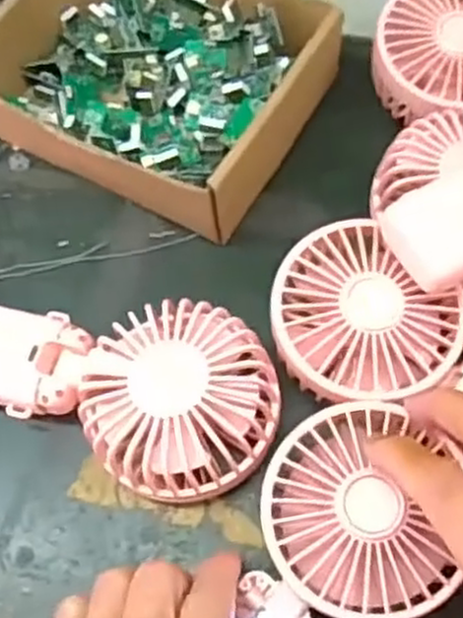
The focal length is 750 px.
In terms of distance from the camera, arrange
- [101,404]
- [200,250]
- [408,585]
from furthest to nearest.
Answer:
[200,250]
[101,404]
[408,585]

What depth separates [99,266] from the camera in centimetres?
40.2

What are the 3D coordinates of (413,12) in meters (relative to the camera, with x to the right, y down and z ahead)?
(0.099, -0.161, 0.408)

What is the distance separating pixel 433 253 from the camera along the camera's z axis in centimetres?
32.6

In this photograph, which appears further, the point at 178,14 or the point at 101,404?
the point at 178,14

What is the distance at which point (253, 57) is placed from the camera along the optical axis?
1.382 ft

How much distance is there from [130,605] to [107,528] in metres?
0.07

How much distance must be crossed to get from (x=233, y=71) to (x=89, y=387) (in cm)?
20.0

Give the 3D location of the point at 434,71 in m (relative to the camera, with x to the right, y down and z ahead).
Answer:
(0.108, -0.126, 0.396)

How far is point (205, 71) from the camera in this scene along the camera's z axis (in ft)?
1.40

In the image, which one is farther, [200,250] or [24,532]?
[200,250]

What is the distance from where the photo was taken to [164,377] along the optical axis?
328 millimetres

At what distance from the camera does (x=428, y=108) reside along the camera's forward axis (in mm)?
392

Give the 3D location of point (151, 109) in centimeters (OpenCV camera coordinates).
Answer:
(-4.4, -11.1, 42.6)

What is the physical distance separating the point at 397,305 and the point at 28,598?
8.25 inches

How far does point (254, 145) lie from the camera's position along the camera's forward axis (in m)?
0.38

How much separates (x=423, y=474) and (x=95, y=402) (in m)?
0.14

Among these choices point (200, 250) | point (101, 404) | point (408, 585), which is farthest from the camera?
point (200, 250)

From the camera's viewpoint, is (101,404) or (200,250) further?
(200,250)

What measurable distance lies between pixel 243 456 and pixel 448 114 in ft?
0.66

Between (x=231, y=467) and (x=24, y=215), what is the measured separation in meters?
0.19

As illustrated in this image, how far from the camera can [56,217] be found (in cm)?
42.1

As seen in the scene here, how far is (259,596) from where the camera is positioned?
0.30 m
